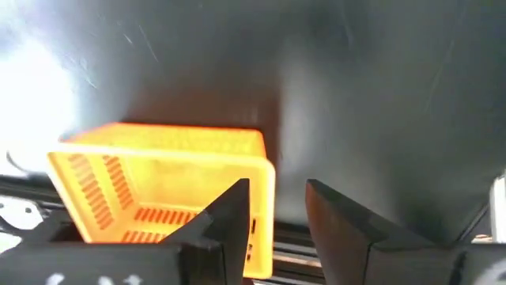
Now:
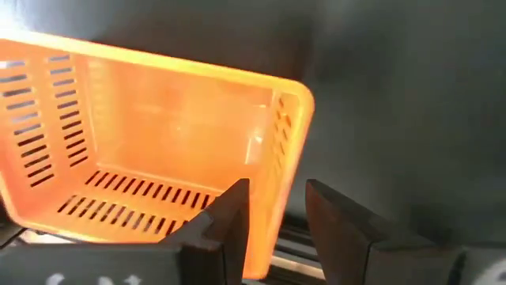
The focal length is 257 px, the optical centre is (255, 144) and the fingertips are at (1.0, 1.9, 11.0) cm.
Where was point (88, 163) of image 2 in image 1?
[134, 204]
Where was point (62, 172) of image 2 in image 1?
[117, 214]
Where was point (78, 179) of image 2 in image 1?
[129, 217]
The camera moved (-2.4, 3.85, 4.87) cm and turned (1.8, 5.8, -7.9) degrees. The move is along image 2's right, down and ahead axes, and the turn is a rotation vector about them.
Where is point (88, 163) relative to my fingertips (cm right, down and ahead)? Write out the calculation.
In image 1: (134, 204)
Lens distortion: small
Corrected for the turn = (134, 204) rotated by (-1.8, -5.8, 7.9) degrees = (91, 196)
Parallax in y = 196 − 163 = 33 px
Pixels from centre = 196 − 144 = 52 px
Depth = (focal length × move down − pixels from centre × move ahead) ÷ parallax = (257 × 3.85 − 52 × 4.87) ÷ 33 = (989.45 − 253.24) ÷ 33 = 736.21 ÷ 33 = 22.3 cm
Right of the camera = (x − centre x) × depth ÷ focal length = (88 − 255) × 22.3 ÷ 257 = -14.5 cm
Down from the camera = (y − centre y) × depth ÷ focal length = (163 − 144) × 22.3 ÷ 257 = 1.6 cm
Offset = (right, down, depth) − fingertips = (-14.5, 1.6, 22.3) − (1.0, 1.9, 11.0) = (-15.5, -0.3, 11.3) cm
Between the fingers? no
